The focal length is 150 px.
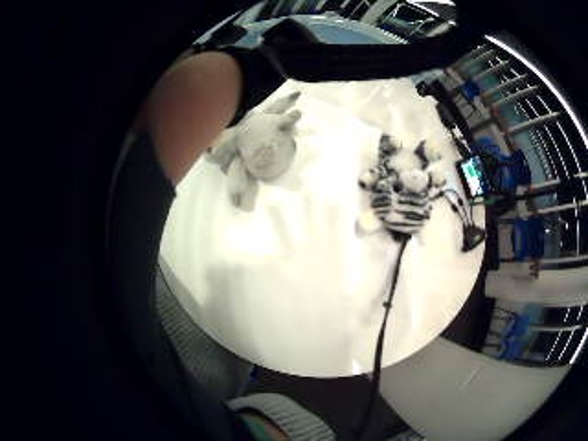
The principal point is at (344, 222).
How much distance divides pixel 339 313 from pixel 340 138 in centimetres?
28.8

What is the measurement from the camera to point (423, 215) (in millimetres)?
204

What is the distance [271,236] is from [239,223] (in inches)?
2.01

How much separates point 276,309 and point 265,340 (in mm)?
62

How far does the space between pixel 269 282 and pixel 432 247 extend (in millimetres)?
309

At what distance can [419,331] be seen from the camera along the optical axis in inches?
9.29

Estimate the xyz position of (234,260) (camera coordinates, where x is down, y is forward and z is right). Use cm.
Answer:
(5.2, 16.8, -15.3)

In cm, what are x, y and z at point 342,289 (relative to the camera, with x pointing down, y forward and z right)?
(9.7, 20.3, -0.3)

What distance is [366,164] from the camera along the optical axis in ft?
0.81

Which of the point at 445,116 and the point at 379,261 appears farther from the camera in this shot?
the point at 445,116

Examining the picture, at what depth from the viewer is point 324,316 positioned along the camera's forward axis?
189mm

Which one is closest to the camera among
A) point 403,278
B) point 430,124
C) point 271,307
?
point 271,307

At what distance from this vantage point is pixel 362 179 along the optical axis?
0.744 feet

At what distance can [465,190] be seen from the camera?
1.201 ft

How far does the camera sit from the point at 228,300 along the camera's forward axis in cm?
15.5

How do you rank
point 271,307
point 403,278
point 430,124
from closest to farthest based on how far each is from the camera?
point 271,307 < point 403,278 < point 430,124

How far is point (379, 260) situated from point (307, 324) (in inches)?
5.81

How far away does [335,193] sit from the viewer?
0.22m

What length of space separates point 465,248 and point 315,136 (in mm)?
441

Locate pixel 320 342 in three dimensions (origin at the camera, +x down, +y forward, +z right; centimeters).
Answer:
(18.4, 17.9, -3.7)

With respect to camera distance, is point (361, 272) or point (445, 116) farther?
point (445, 116)

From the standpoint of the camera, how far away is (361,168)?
243mm
